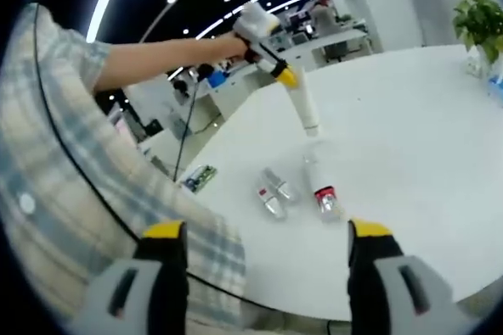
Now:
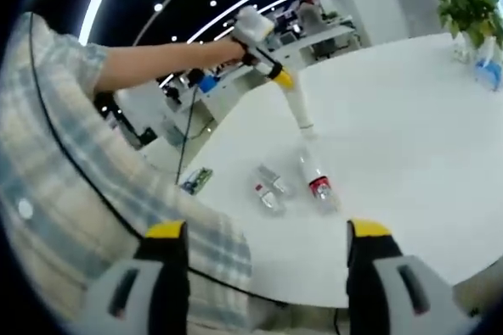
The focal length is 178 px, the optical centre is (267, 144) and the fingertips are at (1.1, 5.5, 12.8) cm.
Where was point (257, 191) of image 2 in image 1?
[261, 195]
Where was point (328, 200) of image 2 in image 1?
[333, 211]
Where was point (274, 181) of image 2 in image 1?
[279, 186]
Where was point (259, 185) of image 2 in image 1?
[263, 189]
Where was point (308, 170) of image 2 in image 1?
[313, 176]
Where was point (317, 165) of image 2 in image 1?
[322, 171]
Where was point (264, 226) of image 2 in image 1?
[266, 232]
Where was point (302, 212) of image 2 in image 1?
[306, 220]
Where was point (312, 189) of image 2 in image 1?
[317, 198]
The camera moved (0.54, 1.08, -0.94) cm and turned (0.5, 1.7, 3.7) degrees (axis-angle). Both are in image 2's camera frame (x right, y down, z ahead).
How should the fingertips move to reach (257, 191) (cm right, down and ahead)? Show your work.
Same point in image 1: (261, 195)
Lens distortion: small
Without the rotation = (261, 195) rotated by (-0.5, -1.7, -3.7) degrees = (259, 197)
Disparity in y = 197 - 191 = 6 px, too small to triangulate
Depth: about 36.1 cm
Right of the camera: about -2.1 cm
Down from the camera: about 9.7 cm
Offset = (right, down, depth) - fingertips = (-2.1, 9.7, 36.1) - (1.1, 5.5, 12.8) = (-3.2, 4.2, 23.3) cm
If I closed now, would that point be between the fingertips? no
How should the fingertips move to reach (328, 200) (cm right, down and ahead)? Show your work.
Same point in image 1: (333, 211)
Lens distortion: small
Without the rotation = (333, 211) rotated by (-0.5, -1.7, -3.7) degrees = (331, 208)
Disparity in y = 208 - 200 = 8 px, too small to triangulate
Depth: about 27.7 cm
Right of the camera: about 10.1 cm
Down from the camera: about 9.4 cm
Offset = (right, down, depth) - fingertips = (10.1, 9.4, 27.7) - (1.1, 5.5, 12.8) = (9.0, 3.9, 14.9) cm
If I closed now, would that point be between the fingertips? no
